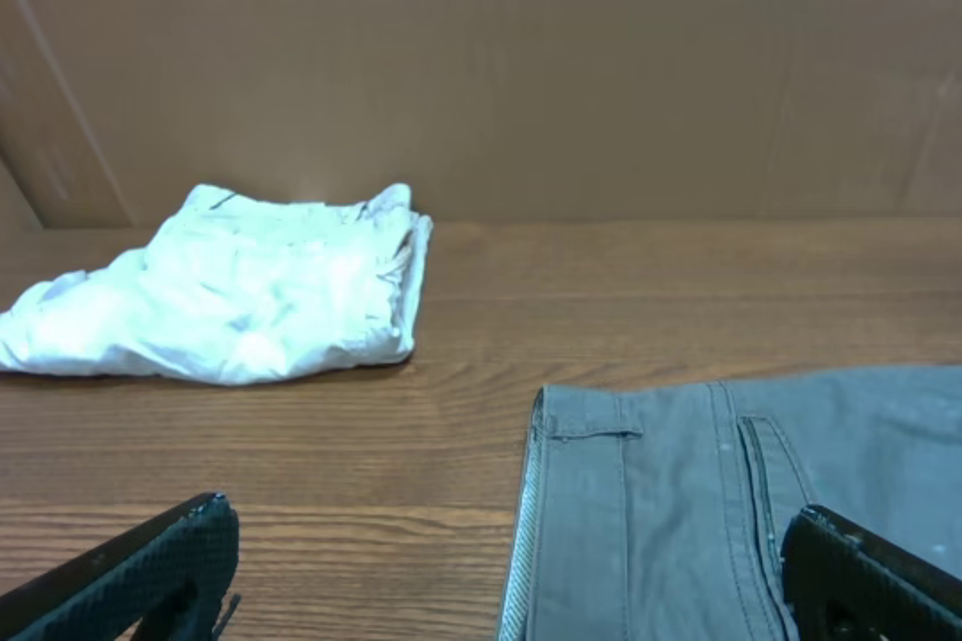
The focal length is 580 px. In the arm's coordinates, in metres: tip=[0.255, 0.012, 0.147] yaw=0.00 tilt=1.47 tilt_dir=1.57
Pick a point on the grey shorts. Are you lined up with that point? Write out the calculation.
Grey shorts: at (934, 451)
Where the gripper would land if lowered straight down: below the picture
Error right in the picture ≈ 0.229 m
Error up in the picture ≈ 0.168 m
Picture right, in the arm's axes = (cos(yaw), sin(yaw)) = (cos(0.00), sin(0.00)) = (1.000, 0.000)
Picture up, in the arm's axes = (-sin(yaw), cos(yaw)) = (0.000, 1.000)
Move = error right × picture right + error up × picture up = 0.229 × (1.000, 0.000) + 0.168 × (0.000, 1.000) = (0.229, 0.168) m
Goal = tip + move = (0.255, 0.012) + (0.229, 0.168) = (0.484, 0.180) m
Length of the move = √(0.229² + 0.168²) = 0.284 m
Lined up (within 0.02 m)? 0.284 ≥ 0.02, so no
